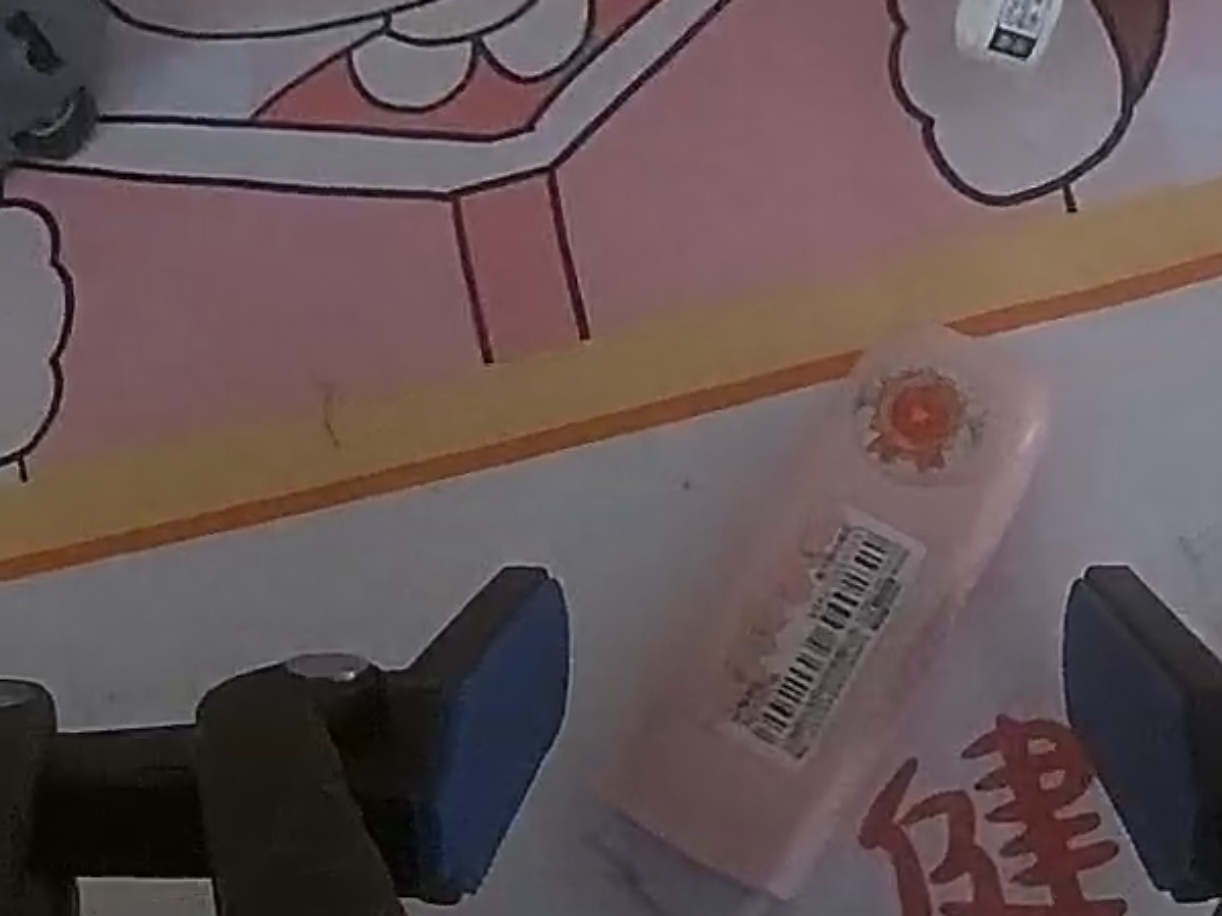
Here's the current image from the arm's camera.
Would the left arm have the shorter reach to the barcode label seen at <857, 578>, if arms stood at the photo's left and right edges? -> no
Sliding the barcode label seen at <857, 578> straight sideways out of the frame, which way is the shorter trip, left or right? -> right
